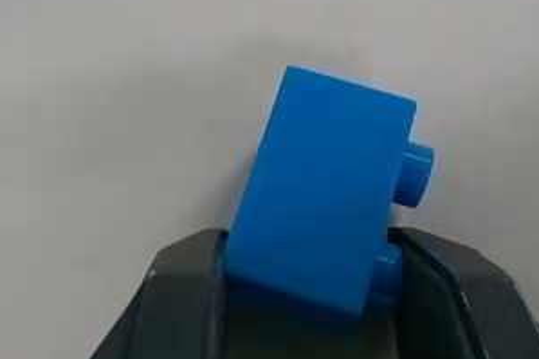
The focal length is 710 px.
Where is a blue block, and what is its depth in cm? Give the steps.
Location: (318, 193)
Edges: (295, 315), (365, 87)
Size in the image = sqrt((365 - 295)^2 + (315 - 87)^2) = 239 px
Physical size: about 3.2 cm
Depth = focal length * physical size / size in the image = 710 * 3.2 / 239 = 9.5 cm
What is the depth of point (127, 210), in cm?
11.2
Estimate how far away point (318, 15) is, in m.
0.125
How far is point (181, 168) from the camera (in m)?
0.115
